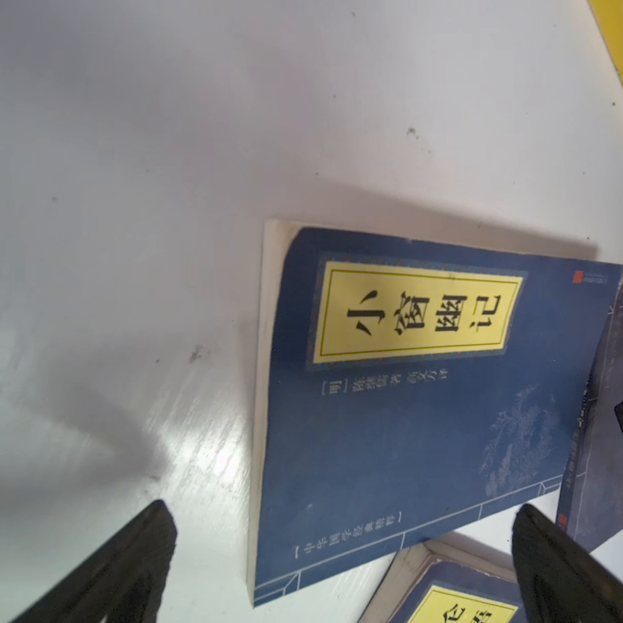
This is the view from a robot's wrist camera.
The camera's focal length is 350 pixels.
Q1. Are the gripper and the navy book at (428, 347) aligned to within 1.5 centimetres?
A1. No.

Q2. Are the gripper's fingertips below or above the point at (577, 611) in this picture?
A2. Above.

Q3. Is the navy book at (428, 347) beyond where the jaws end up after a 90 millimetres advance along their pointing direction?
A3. No.

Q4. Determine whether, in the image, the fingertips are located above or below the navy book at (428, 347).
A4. Below.

